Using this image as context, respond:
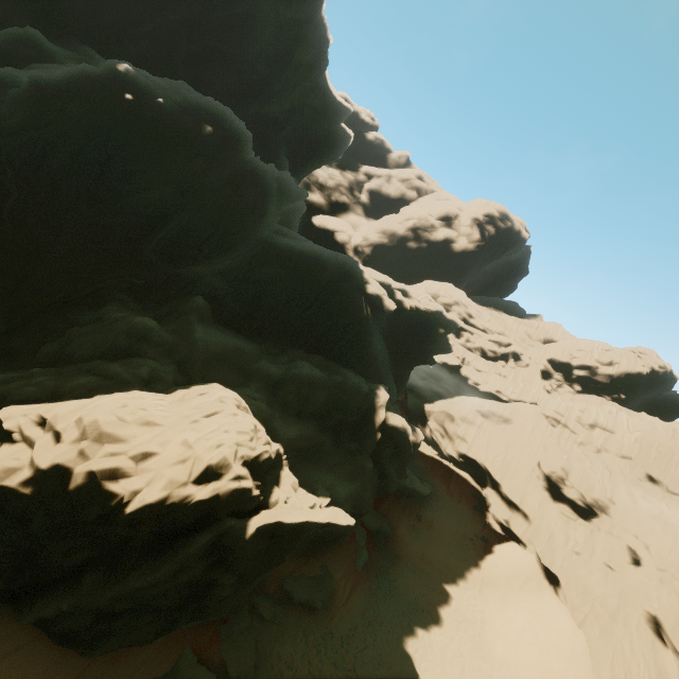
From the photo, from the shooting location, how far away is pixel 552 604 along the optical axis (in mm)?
27359

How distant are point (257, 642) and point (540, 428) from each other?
3954cm

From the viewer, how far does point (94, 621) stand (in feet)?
36.8

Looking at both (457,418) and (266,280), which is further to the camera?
(457,418)

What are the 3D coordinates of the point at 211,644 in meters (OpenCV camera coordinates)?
(-5.97, 14.25, 15.86)

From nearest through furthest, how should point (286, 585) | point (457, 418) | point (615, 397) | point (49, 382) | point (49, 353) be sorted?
point (49, 382) < point (49, 353) < point (286, 585) < point (457, 418) < point (615, 397)

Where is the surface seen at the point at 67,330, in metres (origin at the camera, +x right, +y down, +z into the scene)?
(-16.76, -0.56, 20.91)

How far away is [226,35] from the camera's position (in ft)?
105

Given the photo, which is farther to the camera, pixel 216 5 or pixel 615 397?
pixel 615 397

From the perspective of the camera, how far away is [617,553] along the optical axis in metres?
28.6

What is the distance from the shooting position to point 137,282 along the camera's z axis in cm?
2595

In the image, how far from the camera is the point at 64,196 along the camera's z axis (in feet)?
60.0

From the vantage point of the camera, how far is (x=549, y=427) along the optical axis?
43.3 metres

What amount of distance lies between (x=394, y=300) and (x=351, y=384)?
44.1 feet

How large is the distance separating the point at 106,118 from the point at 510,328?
7154 cm

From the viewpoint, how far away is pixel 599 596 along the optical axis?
2620 cm

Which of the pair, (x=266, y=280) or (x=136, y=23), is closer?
(x=266, y=280)

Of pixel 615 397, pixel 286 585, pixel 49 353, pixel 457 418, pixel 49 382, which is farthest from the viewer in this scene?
pixel 615 397

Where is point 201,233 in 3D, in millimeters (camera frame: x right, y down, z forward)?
(-9590, -7312, 23516)

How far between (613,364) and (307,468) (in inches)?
2279

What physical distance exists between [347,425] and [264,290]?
12.6 meters

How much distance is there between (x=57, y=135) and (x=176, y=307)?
34.8 feet

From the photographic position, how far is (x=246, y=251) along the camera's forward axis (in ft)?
93.2
